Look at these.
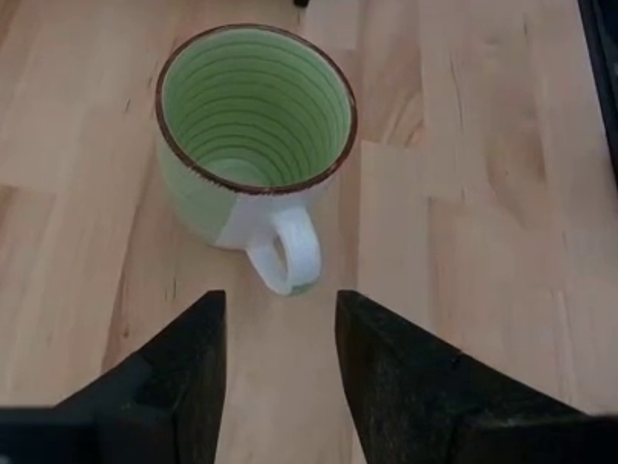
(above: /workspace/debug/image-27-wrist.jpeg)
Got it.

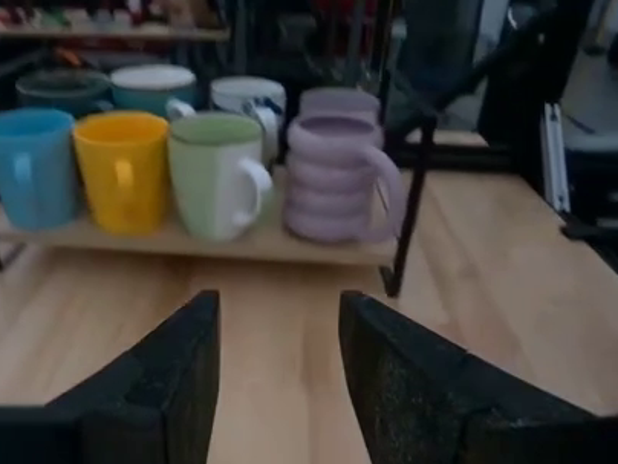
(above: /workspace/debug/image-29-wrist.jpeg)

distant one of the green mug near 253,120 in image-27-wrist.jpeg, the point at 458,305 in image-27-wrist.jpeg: point at 458,305 in image-27-wrist.jpeg
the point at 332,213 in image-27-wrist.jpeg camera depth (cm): 32.3
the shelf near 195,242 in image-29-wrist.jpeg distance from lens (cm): 46.4
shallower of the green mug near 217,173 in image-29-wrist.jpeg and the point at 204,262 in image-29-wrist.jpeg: green mug near 217,173 in image-29-wrist.jpeg
